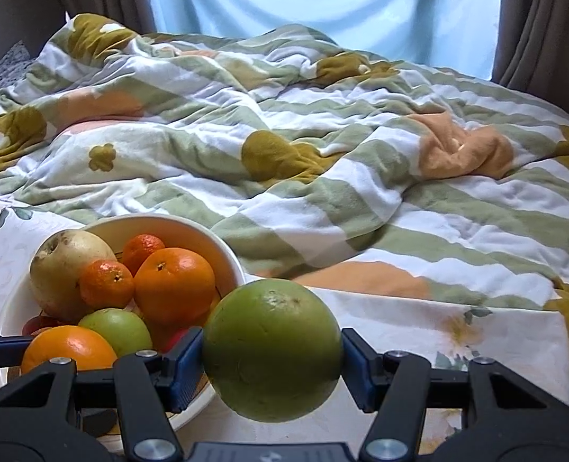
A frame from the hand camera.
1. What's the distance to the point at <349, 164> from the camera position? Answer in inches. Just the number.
24.2
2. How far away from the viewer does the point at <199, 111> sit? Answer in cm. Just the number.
82.4
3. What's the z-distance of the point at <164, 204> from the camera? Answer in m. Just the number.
0.655
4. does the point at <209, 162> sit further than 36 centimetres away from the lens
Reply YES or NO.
YES.
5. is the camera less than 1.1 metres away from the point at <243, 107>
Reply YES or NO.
YES.
